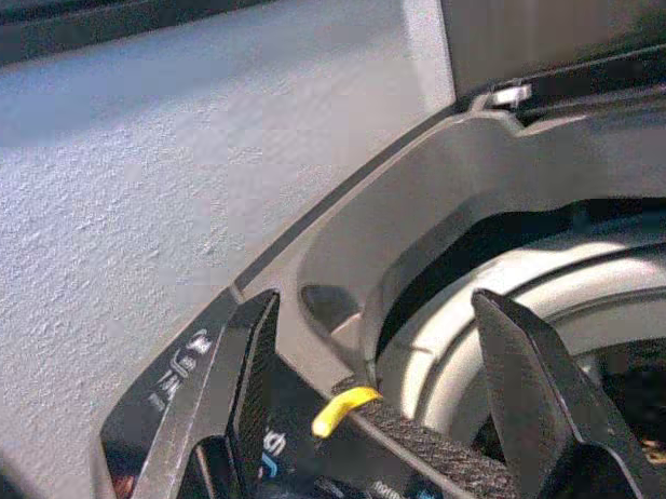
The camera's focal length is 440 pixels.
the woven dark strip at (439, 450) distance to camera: 5.2 in
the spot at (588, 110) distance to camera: 12.9 in
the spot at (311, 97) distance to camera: 18.4 in
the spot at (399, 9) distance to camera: 21.1 in
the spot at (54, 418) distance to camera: 13.3 in
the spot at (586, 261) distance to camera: 15.1 in
